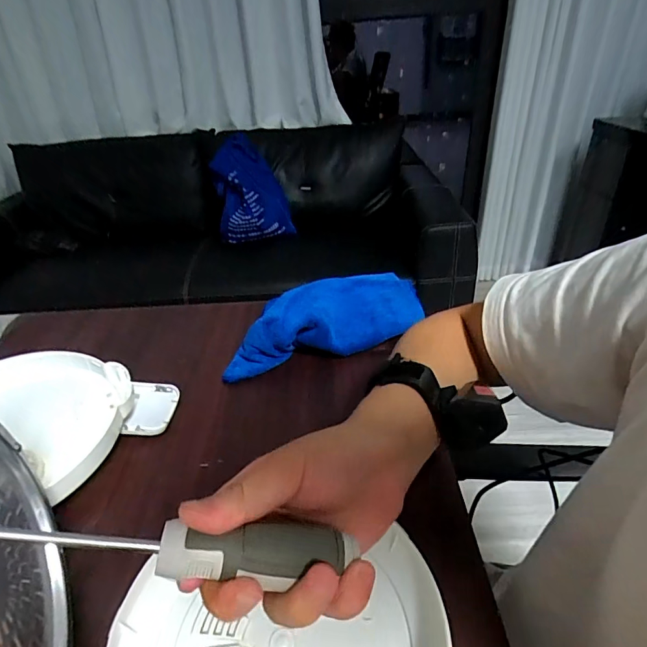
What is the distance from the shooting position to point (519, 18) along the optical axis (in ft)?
6.00

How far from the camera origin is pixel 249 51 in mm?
1440

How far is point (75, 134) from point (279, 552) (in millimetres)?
2305

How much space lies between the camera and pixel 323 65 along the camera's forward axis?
1.54m

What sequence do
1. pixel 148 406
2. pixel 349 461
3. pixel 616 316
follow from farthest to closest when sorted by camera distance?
pixel 148 406 > pixel 616 316 > pixel 349 461

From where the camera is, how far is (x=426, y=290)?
1552 millimetres

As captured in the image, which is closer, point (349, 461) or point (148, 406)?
point (349, 461)

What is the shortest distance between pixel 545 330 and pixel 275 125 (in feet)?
6.04

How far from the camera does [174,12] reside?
1.51 metres

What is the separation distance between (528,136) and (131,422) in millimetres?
2237

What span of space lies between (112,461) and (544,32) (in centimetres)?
241.1

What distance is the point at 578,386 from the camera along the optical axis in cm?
28.5

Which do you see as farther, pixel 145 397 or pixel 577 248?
pixel 577 248

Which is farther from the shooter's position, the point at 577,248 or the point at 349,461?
the point at 577,248

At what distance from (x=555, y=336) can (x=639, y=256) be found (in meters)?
0.07

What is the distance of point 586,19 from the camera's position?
1.88 m

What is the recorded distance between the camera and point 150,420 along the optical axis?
1.444 ft

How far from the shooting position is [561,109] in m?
1.98

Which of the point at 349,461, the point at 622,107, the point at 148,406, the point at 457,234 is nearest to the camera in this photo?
the point at 349,461

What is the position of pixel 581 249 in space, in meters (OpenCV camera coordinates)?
(1.240, -0.353, 2.021)

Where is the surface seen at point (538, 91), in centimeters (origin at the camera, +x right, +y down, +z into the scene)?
(100.9, -109.1, 197.6)

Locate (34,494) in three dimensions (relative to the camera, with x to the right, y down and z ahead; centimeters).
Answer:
(-20.5, 12.2, 29.9)

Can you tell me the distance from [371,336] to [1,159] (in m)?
2.11
